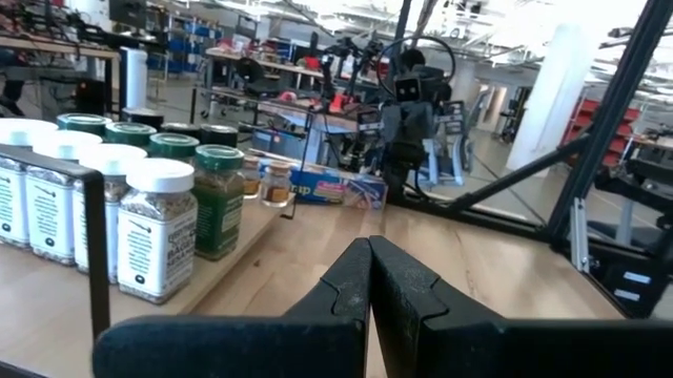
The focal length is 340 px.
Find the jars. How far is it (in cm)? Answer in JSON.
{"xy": [158, 227], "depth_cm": 21.6}
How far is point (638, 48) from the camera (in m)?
0.583
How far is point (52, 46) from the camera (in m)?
2.772
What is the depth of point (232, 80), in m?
3.805
